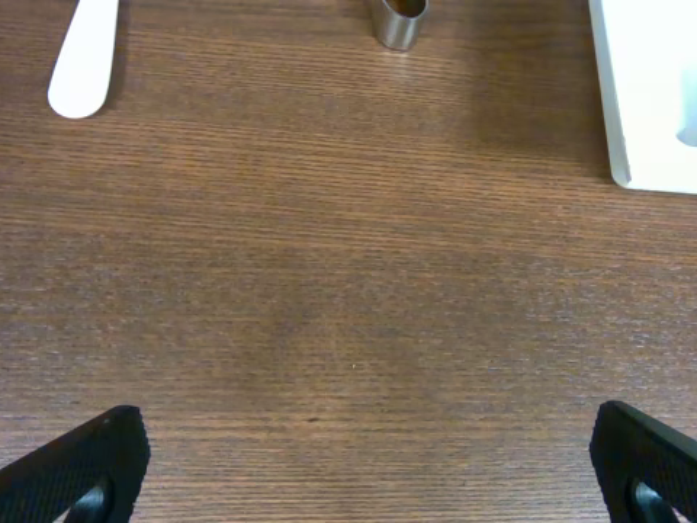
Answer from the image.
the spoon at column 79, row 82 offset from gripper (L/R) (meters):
0.120 to the left
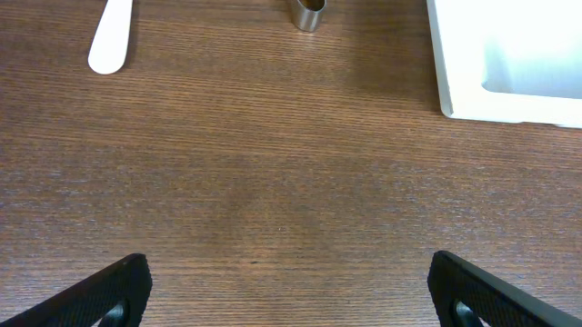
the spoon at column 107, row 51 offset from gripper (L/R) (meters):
0.120 to the left
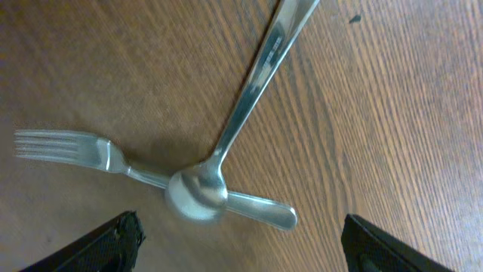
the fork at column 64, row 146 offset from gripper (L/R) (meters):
0.129 to the left
